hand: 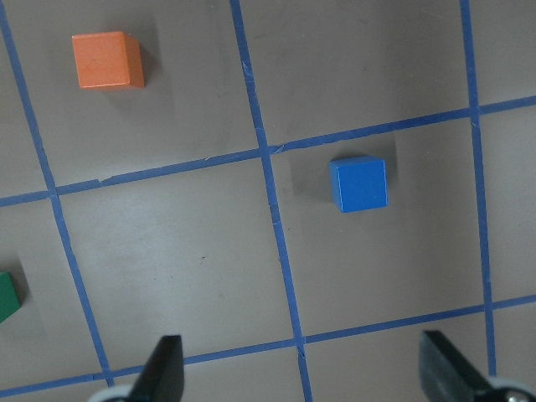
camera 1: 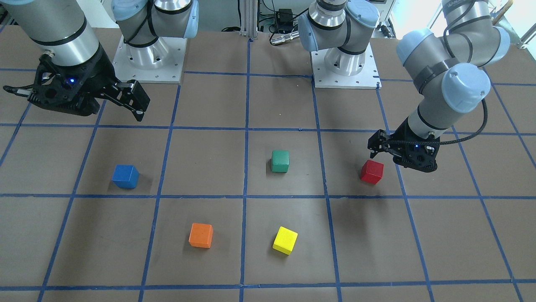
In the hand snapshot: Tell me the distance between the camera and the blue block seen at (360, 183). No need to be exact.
39 centimetres
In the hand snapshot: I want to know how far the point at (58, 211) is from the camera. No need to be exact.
44 centimetres
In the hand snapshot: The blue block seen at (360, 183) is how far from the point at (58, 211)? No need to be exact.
34 centimetres
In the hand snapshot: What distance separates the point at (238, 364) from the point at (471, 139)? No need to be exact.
38 centimetres
